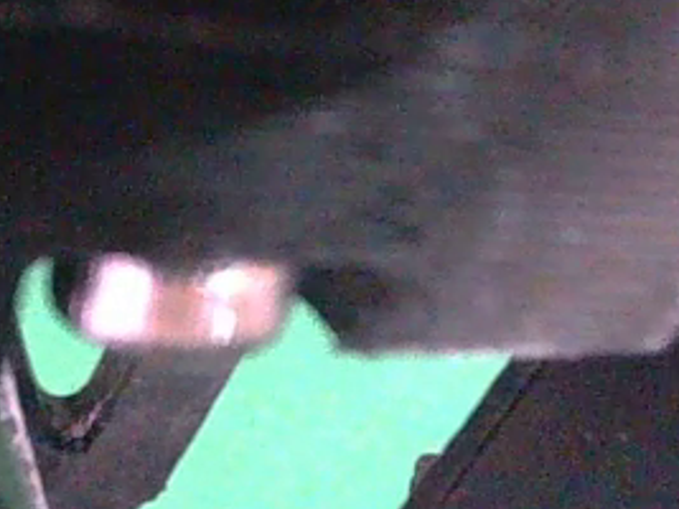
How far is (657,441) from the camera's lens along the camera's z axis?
2.11 inches

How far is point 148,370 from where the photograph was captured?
0.325 ft

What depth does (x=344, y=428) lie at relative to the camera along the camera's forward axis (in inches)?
9.83

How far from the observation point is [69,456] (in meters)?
0.10

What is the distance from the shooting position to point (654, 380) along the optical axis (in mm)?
53

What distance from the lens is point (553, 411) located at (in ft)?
0.19

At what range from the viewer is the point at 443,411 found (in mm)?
252

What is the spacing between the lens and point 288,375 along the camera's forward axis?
0.24 meters
